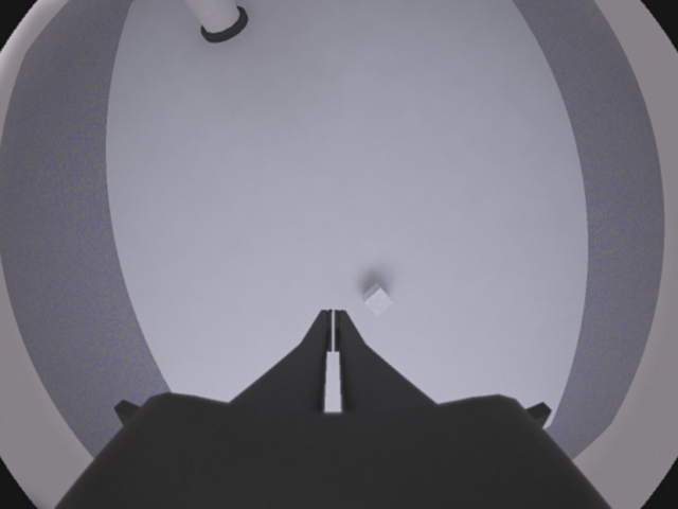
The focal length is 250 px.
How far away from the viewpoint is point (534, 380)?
413 mm

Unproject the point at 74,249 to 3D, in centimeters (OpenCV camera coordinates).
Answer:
(-179.4, -3.2, 96.5)

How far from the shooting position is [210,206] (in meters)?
0.332

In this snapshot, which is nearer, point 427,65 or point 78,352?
point 427,65

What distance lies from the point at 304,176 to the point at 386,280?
0.628 feet

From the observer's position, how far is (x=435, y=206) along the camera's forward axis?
0.343 meters

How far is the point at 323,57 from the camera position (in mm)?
301

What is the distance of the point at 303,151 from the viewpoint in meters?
0.325

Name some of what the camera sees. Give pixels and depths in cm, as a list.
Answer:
- cube (377, 299): 33.1 cm

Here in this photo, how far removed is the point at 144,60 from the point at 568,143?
918mm

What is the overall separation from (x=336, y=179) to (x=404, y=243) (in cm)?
13.4

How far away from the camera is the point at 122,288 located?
1.018 meters

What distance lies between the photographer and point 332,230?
0.344 m

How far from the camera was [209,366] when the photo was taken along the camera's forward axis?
1.225ft

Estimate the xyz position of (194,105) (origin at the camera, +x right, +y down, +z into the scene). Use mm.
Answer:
(-239, -246, 304)

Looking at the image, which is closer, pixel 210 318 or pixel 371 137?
pixel 371 137

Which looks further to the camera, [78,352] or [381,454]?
[78,352]

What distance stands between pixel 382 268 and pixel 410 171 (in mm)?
149
